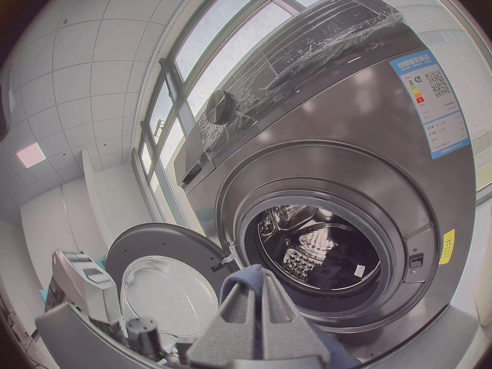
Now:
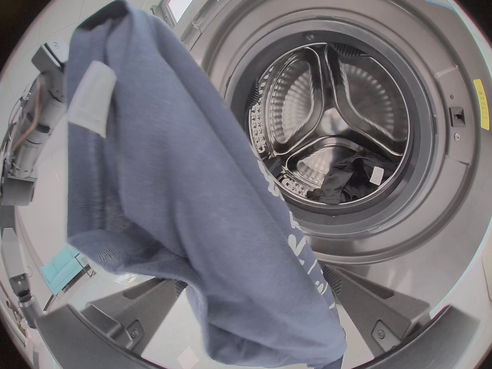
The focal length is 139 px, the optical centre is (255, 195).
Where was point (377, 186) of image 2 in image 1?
[359, 278]
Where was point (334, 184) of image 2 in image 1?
[327, 275]
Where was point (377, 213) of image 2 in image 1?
[352, 308]
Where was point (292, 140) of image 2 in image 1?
[294, 220]
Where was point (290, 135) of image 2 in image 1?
[292, 215]
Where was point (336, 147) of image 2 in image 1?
[332, 228]
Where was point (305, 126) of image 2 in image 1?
[305, 211]
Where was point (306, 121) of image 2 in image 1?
[305, 207]
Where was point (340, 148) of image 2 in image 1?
[336, 229]
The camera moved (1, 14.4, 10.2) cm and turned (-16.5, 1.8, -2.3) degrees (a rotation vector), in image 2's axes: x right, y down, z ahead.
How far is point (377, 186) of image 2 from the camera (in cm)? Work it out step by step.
Match in image 1: (359, 278)
Lens distortion: too large to triangulate
Depth: about 20.8 cm
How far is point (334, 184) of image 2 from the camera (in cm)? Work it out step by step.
Match in image 1: (327, 275)
Lens distortion: too large to triangulate
Depth: about 26.5 cm
